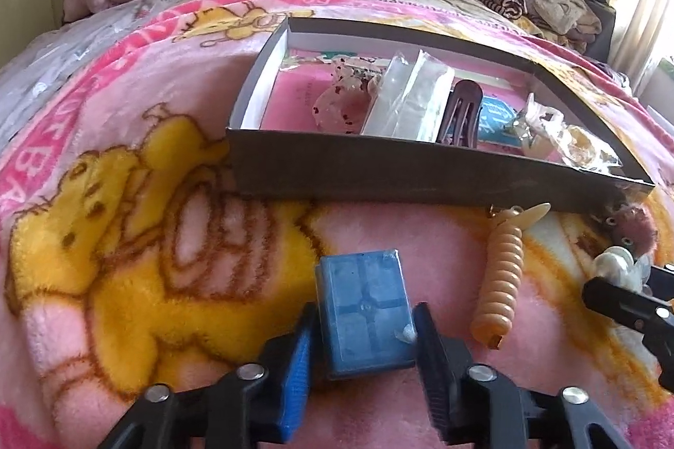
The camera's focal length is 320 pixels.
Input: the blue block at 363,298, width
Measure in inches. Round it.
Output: About 1 inch.
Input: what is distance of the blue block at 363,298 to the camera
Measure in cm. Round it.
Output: It's about 10 centimetres away.
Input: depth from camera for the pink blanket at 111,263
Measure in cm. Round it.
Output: Roughly 11 centimetres.
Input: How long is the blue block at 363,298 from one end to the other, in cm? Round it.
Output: That's around 4 centimetres.
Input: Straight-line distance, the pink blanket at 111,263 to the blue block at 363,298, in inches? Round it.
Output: Roughly 5 inches in a straight line.
